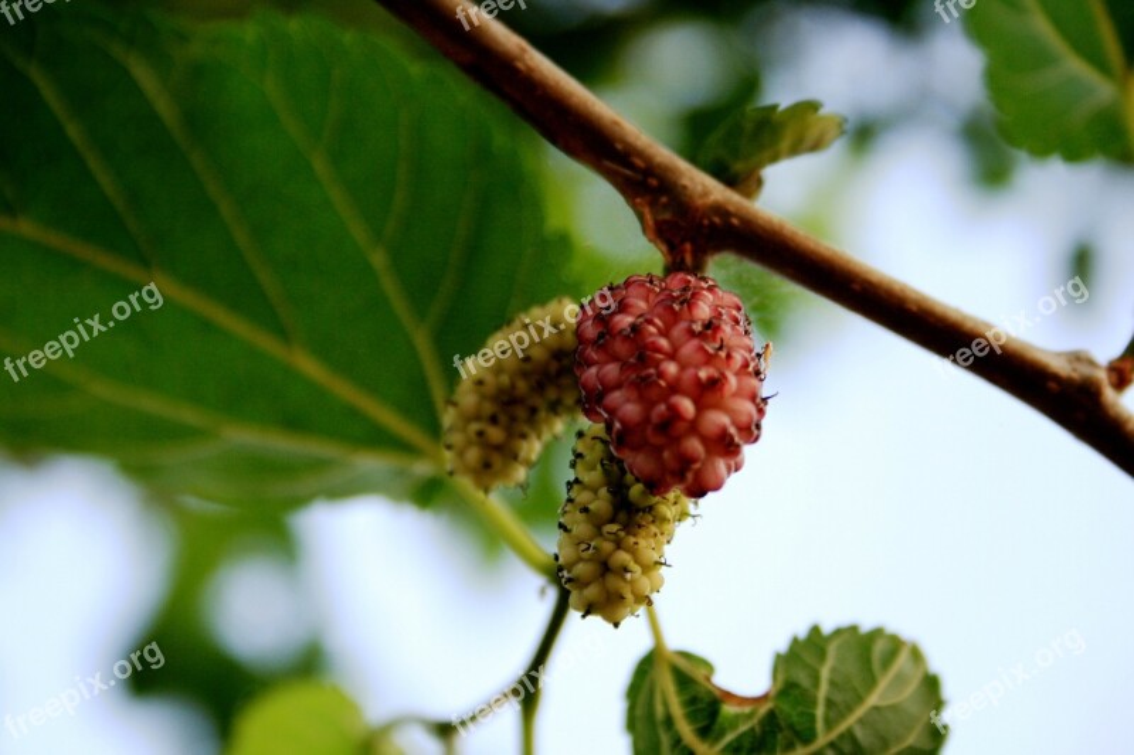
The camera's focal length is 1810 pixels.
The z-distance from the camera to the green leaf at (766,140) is 16.5 centimeters.
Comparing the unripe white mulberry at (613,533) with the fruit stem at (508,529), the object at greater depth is the fruit stem.
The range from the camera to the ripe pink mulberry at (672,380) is 14.3 centimeters.
